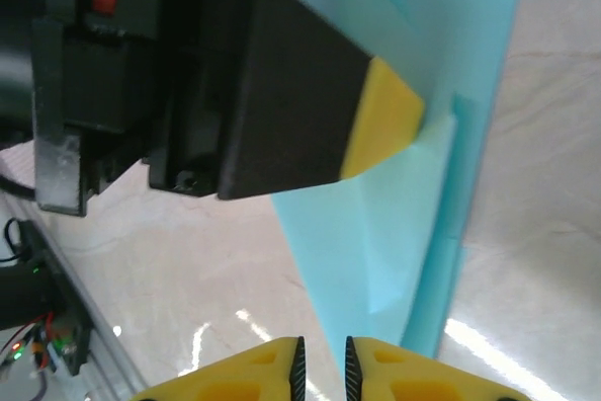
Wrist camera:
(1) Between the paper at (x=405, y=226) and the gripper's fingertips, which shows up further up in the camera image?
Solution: the paper at (x=405, y=226)
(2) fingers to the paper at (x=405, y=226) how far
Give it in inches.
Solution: 2.7 inches
